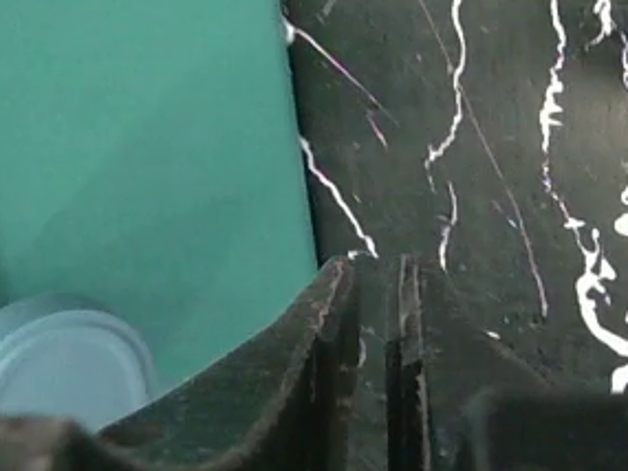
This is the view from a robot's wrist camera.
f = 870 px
Along the camera's viewing axis, the surface at (536, 293) is 25 centimeters out.
The surface at (113, 203) appears at a camera distance of 18 centimeters.
The estimated depth of the surface at (56, 47) from the camera is 16 centimeters.
